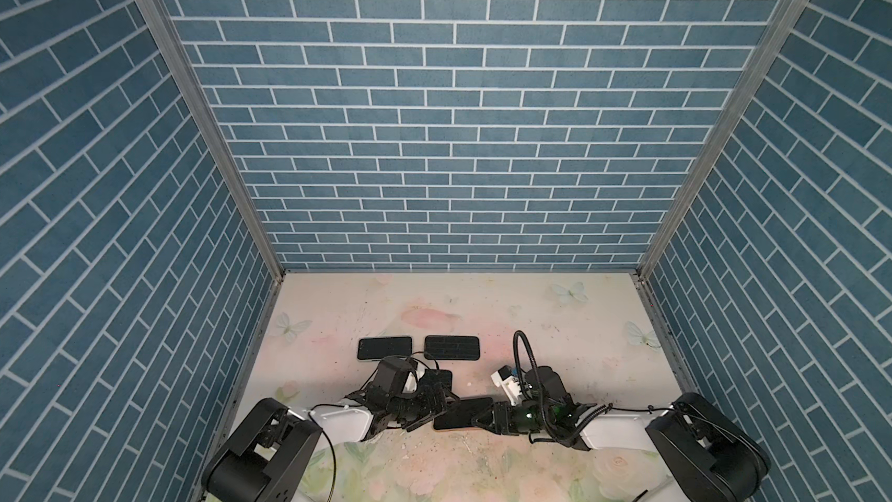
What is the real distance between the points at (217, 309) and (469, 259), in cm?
72.3
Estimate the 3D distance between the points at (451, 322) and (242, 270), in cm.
60.0
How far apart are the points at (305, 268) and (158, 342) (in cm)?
56.3
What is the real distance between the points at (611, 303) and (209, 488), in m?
1.087
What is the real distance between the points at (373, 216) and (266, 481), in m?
0.809
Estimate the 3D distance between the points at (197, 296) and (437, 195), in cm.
63.5
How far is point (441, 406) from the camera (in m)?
0.799
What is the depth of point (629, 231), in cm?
115.8
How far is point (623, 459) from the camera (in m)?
0.866
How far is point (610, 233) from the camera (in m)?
1.165
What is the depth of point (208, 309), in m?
0.913
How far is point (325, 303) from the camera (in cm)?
115.9
